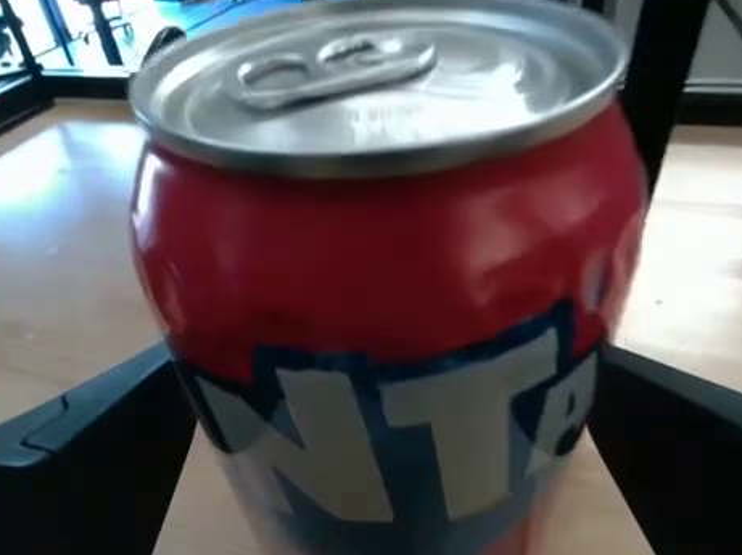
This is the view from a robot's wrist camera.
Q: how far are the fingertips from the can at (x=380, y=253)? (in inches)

About 2.3 in.

